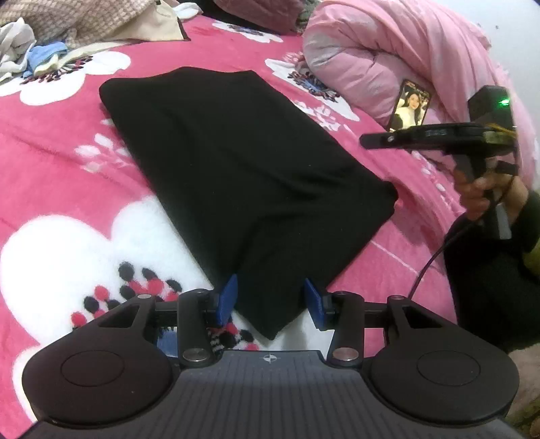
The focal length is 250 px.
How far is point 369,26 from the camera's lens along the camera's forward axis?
351 mm

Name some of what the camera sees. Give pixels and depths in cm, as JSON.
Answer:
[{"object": "black garment", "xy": [243, 162], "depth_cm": 20.9}, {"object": "rolled pink quilt", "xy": [405, 47], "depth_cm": 35.9}, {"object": "pink flowered blanket", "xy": [60, 162], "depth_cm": 14.6}, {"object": "phone", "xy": [409, 104], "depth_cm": 43.4}]

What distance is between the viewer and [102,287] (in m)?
0.122

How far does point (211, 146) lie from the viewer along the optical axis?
0.205m

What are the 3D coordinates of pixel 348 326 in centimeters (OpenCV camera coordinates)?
(2.5, 3.5, 7.6)

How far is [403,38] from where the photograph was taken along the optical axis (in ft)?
1.128

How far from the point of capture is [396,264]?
0.786 feet

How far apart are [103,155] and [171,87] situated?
11.1 cm

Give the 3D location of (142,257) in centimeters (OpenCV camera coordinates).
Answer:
(-8.2, 2.2, 14.4)

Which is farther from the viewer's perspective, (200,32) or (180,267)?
(200,32)

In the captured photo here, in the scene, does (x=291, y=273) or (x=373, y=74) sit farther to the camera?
(x=373, y=74)

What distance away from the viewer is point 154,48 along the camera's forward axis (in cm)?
32.5

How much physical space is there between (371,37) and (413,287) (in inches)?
18.00

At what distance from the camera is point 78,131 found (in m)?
0.169

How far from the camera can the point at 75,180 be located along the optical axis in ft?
0.479

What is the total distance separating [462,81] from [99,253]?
619mm

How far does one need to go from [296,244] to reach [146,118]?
0.568ft

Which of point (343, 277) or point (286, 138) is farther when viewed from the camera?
point (286, 138)
